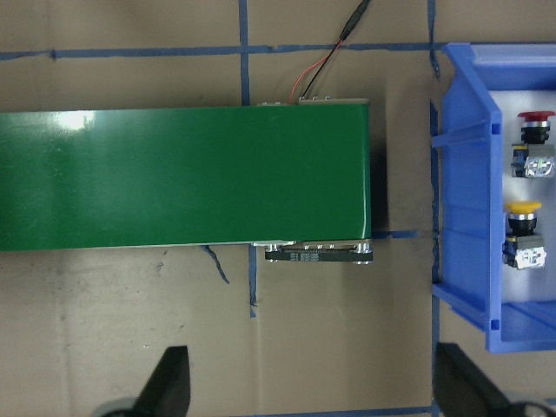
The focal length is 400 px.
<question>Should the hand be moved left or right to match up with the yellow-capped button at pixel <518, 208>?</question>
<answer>right</answer>
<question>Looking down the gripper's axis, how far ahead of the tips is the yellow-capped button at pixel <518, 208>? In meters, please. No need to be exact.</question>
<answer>0.31 meters</answer>
